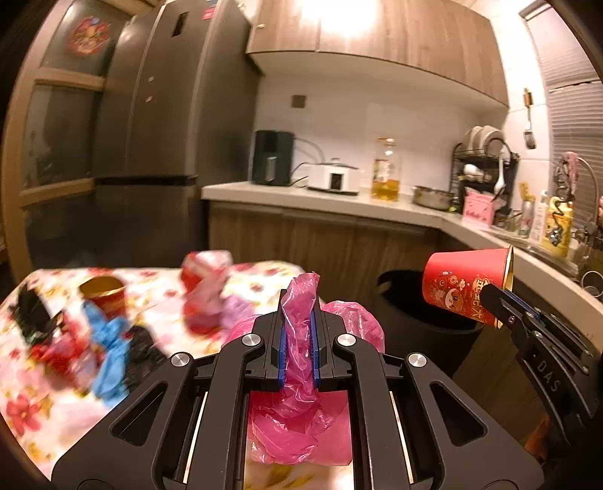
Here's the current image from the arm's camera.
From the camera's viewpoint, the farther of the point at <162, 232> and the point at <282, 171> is the point at <282, 171>.
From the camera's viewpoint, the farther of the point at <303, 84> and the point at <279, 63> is the point at <303, 84>.
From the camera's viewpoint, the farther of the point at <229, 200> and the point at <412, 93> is the point at <412, 93>.
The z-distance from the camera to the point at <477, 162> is 950 mm.
